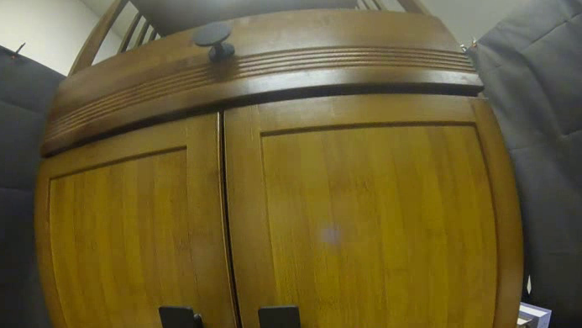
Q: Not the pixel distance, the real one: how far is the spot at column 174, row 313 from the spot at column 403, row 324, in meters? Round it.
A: 0.19
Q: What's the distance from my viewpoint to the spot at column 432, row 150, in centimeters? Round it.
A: 21
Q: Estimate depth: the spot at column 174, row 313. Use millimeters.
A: 156
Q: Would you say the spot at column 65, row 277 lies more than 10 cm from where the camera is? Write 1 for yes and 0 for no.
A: 1
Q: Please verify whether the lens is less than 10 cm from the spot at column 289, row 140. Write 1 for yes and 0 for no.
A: 0
